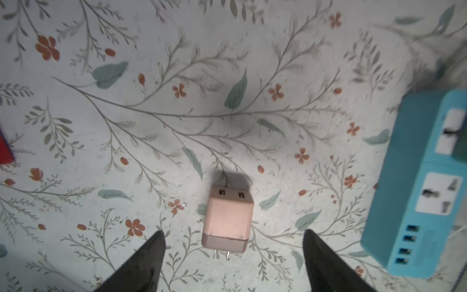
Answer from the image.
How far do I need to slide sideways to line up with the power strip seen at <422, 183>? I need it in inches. 6.4 in to the right, more or less.
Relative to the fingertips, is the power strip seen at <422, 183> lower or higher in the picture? In the picture, the power strip seen at <422, 183> appears higher than the fingertips.
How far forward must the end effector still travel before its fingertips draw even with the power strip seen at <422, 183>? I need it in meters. The power strip seen at <422, 183> is 0.049 m ahead.
